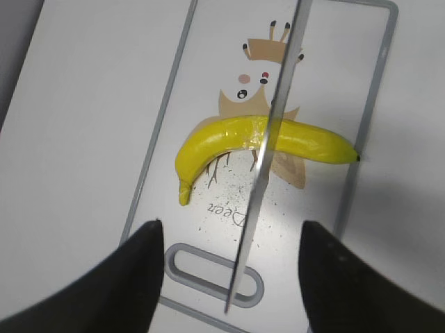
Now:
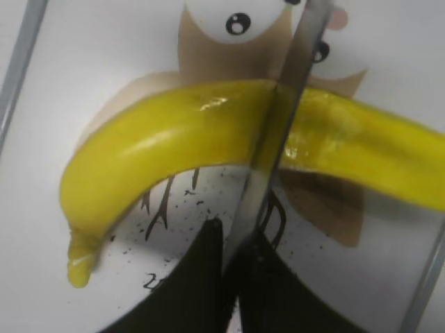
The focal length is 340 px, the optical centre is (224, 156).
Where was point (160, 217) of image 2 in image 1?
[213, 178]
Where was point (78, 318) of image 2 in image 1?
[180, 224]
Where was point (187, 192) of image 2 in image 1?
[224, 166]
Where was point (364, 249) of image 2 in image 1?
[308, 190]
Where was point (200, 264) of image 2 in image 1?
on the gripper
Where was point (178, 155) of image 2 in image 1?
[214, 143]
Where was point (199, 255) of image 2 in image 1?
on the gripper
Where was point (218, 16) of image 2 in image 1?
[234, 92]
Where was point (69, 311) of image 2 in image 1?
[177, 221]
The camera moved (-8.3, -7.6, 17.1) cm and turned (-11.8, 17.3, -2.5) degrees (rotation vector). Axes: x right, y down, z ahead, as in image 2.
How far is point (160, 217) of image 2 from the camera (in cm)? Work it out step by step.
Match in image 1: (213, 178)
Lens distortion: small
Corrected for the turn = (213, 178) rotated by (11.8, -17.3, 2.5) degrees = (106, 103)
Parallax in y = 103 - 217 = -114 px
Pixels from centre = 103 - 156 = -53 px
Depth = (focal length * move down - pixels from centre * move ahead) / parallax = (340 * (-7.6) - (-53) * 17.1) / (-114) = (-2584 - (-906.3)) / (-114) = -1677.7 / (-114) = 14.7 cm
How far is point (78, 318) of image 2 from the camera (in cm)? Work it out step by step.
Match in image 1: (180, 224)
Lens distortion: small
Corrected for the turn = (180, 224) rotated by (11.8, -17.3, 2.5) degrees = (68, 151)
Parallax in y = 151 - 318 = -167 px
Pixels from centre = 151 - 156 = -5 px
Depth = (focal length * move down - pixels from centre * move ahead) / parallax = (340 * (-7.6) - (-5) * 17.1) / (-167) = (-2584 - (-85.5)) / (-167) = -2498.5 / (-167) = 15.0 cm
